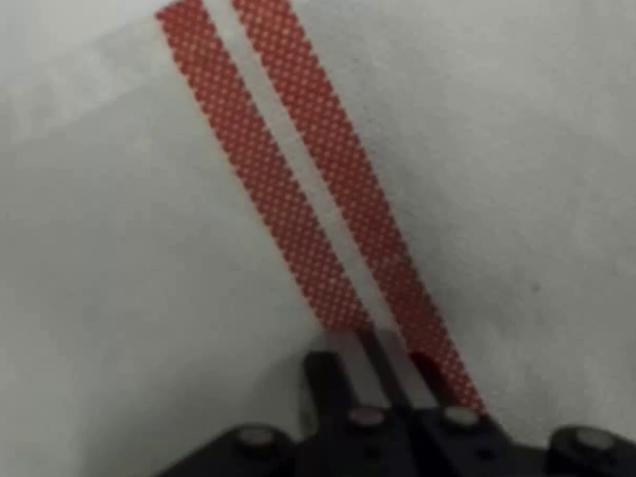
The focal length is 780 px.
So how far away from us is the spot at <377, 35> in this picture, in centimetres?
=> ~16.5 centimeters
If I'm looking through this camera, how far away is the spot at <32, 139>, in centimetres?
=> ~16.4 centimeters
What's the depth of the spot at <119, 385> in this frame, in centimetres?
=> ~16.7 centimeters
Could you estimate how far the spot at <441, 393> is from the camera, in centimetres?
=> ~16.0 centimeters
